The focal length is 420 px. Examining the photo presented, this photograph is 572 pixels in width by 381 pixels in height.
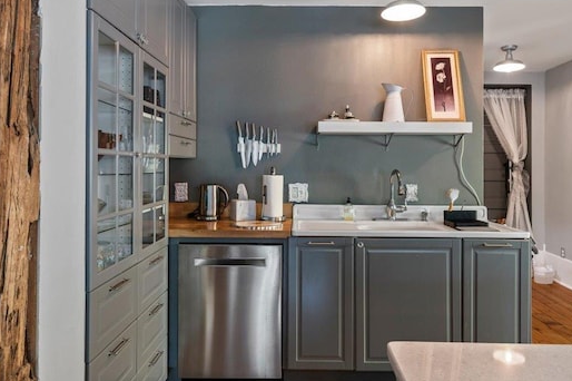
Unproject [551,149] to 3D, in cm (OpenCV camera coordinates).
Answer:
(294, -45, 453)

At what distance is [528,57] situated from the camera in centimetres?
403

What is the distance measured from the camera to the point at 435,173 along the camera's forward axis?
2911 mm

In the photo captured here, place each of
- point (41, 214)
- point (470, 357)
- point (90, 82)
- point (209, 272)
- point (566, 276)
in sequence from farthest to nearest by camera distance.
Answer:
point (566, 276) → point (209, 272) → point (90, 82) → point (41, 214) → point (470, 357)

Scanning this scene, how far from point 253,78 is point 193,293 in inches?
59.0

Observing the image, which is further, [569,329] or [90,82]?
[569,329]

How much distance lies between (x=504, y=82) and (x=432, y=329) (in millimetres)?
3404

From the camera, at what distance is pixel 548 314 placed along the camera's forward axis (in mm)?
3607

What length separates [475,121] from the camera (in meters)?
2.86

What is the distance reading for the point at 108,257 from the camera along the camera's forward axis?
1.71 meters

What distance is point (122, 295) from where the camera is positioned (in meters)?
1.83

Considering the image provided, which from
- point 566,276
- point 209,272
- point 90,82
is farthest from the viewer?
point 566,276

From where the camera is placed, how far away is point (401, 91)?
2833mm

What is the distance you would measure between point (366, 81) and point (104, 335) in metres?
2.21

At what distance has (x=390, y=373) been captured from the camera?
8.10 ft

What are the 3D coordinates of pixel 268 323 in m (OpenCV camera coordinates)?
(-0.10, 0.75, 2.41)

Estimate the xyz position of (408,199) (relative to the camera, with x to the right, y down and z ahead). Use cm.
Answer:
(86, 6, 291)

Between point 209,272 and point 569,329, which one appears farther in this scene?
point 569,329

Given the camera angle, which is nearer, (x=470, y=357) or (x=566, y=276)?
(x=470, y=357)

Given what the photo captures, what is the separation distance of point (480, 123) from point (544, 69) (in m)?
2.41

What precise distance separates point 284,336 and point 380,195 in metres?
1.16

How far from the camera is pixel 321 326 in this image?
240cm

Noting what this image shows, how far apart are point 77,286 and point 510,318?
85.6 inches
